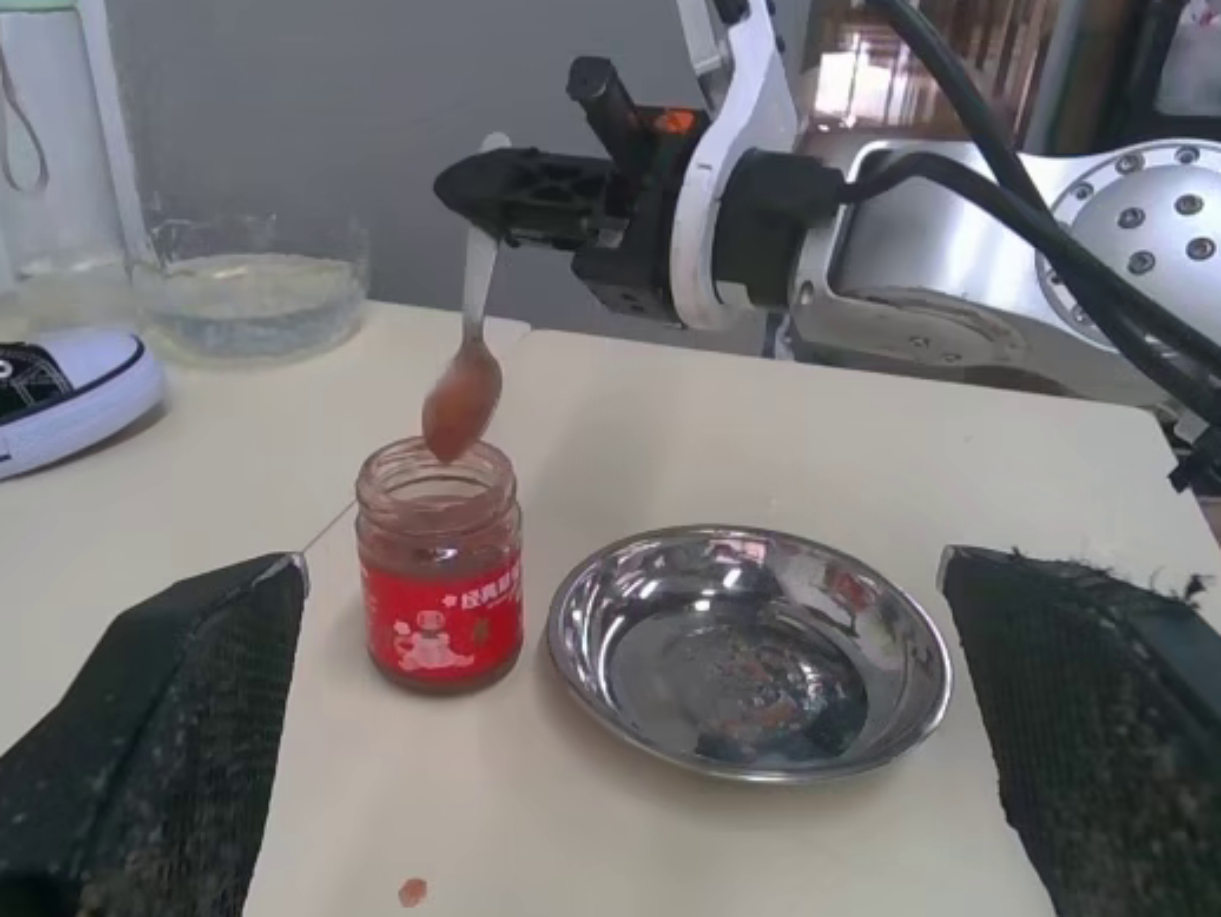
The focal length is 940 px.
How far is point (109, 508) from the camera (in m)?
0.46
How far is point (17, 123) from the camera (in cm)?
55.2
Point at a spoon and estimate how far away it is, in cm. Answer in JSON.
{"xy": [463, 399], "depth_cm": 31.2}
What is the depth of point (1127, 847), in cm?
7.1
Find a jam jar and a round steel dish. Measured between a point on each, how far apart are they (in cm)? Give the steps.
Jam jar: at (441, 522), depth ≈ 30.7 cm
Round steel dish: at (755, 656), depth ≈ 35.6 cm
Gap in the image plane ≈ 12.5 cm
Depth gap = 35.6 - 30.7 = 4.9 cm
Straight-line distance = √(gap in the image plane² + depth gap²) = √(12.5² + 4.9²) = 13.4 cm
